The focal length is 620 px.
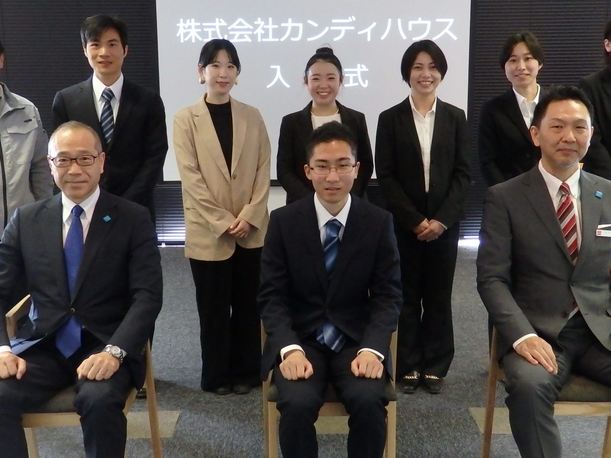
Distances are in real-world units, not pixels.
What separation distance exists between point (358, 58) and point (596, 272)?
3383 mm

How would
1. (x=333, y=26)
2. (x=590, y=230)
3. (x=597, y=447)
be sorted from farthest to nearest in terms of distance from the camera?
(x=333, y=26)
(x=597, y=447)
(x=590, y=230)

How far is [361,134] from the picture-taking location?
2.83m

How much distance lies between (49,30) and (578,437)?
5091 millimetres

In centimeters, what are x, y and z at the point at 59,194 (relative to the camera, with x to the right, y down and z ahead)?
(-82, -11, 206)

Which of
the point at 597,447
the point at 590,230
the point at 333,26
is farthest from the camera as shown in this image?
the point at 333,26

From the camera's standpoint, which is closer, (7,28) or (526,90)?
(526,90)

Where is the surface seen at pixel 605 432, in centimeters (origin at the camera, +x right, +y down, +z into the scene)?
(111, 76, 231)

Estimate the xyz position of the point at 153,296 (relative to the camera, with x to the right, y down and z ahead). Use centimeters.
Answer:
(-49, 22, 200)

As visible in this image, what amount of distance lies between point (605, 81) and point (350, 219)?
1802mm

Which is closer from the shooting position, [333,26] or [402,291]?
[402,291]

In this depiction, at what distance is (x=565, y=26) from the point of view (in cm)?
535

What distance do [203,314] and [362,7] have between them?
310 centimetres

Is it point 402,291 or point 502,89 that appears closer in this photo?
point 402,291

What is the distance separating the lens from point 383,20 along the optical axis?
16.0 feet

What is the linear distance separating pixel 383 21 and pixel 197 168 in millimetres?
2739

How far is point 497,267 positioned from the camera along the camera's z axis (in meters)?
2.01

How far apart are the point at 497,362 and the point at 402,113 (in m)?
1.20

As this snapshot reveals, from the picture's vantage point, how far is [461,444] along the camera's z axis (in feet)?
7.98

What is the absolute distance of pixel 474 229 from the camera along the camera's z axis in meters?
5.75

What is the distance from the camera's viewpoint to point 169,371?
3141 millimetres

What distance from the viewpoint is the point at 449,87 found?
4.95 m

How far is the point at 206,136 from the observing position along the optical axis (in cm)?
275
